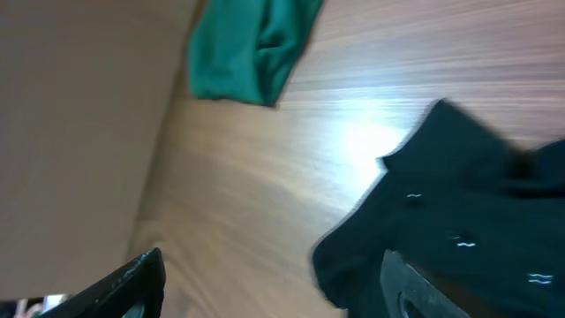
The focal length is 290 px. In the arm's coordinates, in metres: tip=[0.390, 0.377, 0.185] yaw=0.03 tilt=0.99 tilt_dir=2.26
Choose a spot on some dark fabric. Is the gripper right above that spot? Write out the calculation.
Dark fabric: at (470, 193)
Where the gripper would land: (443, 253)
Error right in the picture ~ 0.026 m
Error up in the picture ~ 0.045 m
Picture right, in the arm's axes = (cos(yaw), sin(yaw)) = (cos(0.03), sin(0.03)) = (1.000, 0.030)
Picture up, in the arm's axes = (-sin(yaw), cos(yaw)) = (-0.030, 1.000)
Move = error right * picture right + error up * picture up = 0.026 * (1.000, 0.030) + 0.045 * (-0.030, 1.000) = (0.025, 0.046) m
Target = tip + move = (0.390, 0.377) + (0.025, 0.046) = (0.415, 0.423) m
Distance to move = sqrt(0.025**2 + 0.046**2) = 0.052 m
Lined up (within 0.02 m)? 0.052 >= 0.02, so no
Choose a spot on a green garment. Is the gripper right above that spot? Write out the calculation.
Green garment: at (252, 32)
Where the gripper would land: (443, 253)
Error right in the picture ~ -0.196 m
Error up in the picture ~ 0.302 m
Picture right, in the arm's axes = (cos(yaw), sin(yaw)) = (cos(0.03), sin(0.03)) = (1.000, 0.030)
Picture up, in the arm's axes = (-sin(yaw), cos(yaw)) = (-0.030, 1.000)
Move = error right * picture right + error up * picture up = -0.196 * (1.000, 0.030) + 0.302 * (-0.030, 1.000) = (-0.205, 0.296) m
Target = tip + move = (0.390, 0.377) + (-0.205, 0.296) = (0.185, 0.673) m
Distance to move = sqrt((-0.205)**2 + 0.296**2) = 0.360 m
Lined up (within 0.02 m)? 0.360 >= 0.02, so no
